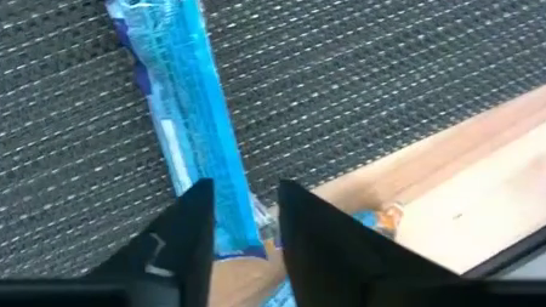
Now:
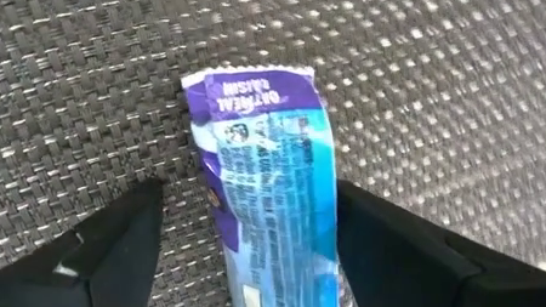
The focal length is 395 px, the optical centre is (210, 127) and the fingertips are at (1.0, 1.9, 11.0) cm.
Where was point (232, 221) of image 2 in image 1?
[144, 71]
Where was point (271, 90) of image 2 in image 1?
out of view
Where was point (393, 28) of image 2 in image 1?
out of view
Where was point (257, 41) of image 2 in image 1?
out of view
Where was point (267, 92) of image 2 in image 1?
out of view
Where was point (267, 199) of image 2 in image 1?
[158, 38]
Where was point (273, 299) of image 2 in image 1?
[181, 121]
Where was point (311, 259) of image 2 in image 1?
[197, 78]
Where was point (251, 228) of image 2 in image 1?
[155, 68]
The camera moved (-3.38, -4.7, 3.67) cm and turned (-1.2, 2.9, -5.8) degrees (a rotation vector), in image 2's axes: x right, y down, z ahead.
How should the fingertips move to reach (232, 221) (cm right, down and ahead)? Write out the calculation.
In image 1: (144, 71)
Lens distortion: small
With the camera's turn undone = (144, 71) rotated by (1.2, -2.9, 5.8) degrees = (130, 54)
Parallax in y = 54 - 221 = -167 px
Pixels from centre = 54 - 127 = -73 px
Depth = (focal length * move down - pixels from centre * move ahead) / parallax = (395 * (-4.7) - (-73) * 3.67) / (-167) = (-1856.5 - (-267.91)) / (-167) = -1588.59 / (-167) = 9.5 cm
Right of the camera = (x - centre x) * depth / focal length = (232 - 210) * 9.5 / 395 = 0.5 cm
Down from the camera = (y - centre y) * depth / focal length = (221 - 127) * 9.5 / 395 = 2.3 cm
From the fingertips = (right, down, depth) - fingertips = (0.5, 2.3, 9.5) - (1.0, 1.9, 11.0) = (-0.5, 0.4, -1.5) cm
Between the fingers? yes
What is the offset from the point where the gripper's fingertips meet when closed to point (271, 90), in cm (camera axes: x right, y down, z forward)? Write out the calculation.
In image 1: out of view, so can't triangulate
Estimated depth: about 9.1 cm
Right of the camera = (x - centre x) * depth / focal length = (271 - 210) * 9.1 / 395 = 1.4 cm
Down from the camera = (y - centre y) * depth / focal length = (90 - 127) * 9.1 / 395 = -0.9 cm
From the fingertips = (right, down, depth) - fingertips = (1.4, -0.9, 9.1) - (1.0, 1.9, 11.0) = (0.4, -2.8, -1.9) cm
Between the fingers? no
